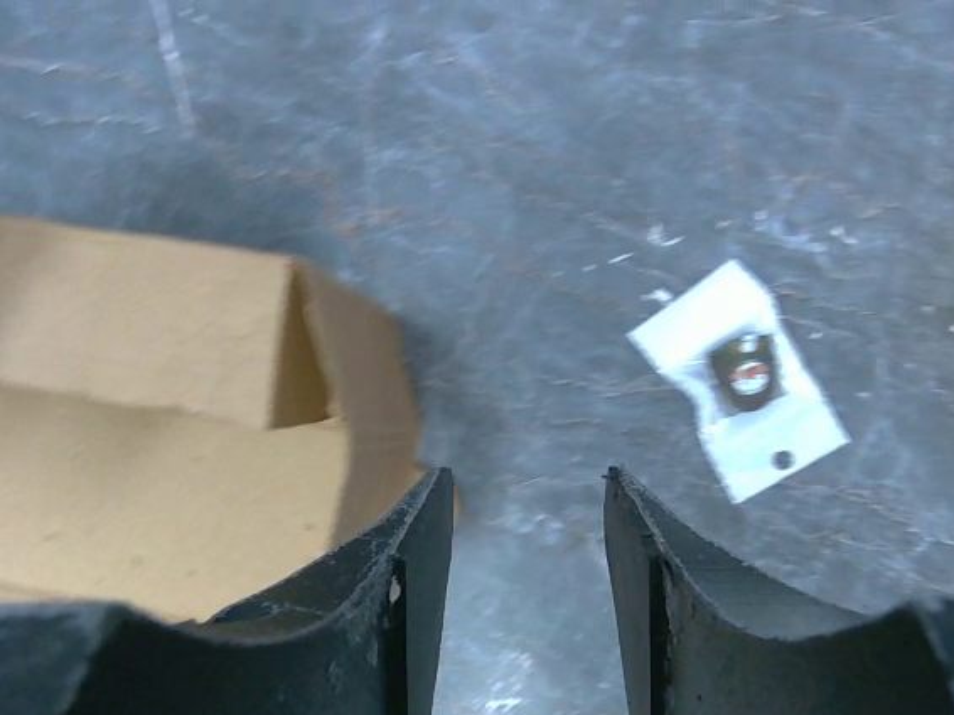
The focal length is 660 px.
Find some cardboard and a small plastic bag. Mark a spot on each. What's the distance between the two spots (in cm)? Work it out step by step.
Cardboard: at (147, 392), depth: about 18.7 cm
Small plastic bag: at (717, 341), depth: about 25.4 cm
Offset across the image: about 18.2 cm
Depth offset = 25.4 - 18.7 = 6.7 cm
Distance = sqrt(offset across the image^2 + depth offset^2) = sqrt(18.2^2 + 6.7^2) = 19.4 cm
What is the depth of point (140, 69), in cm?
27.8
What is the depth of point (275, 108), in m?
0.275
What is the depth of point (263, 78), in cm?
27.6
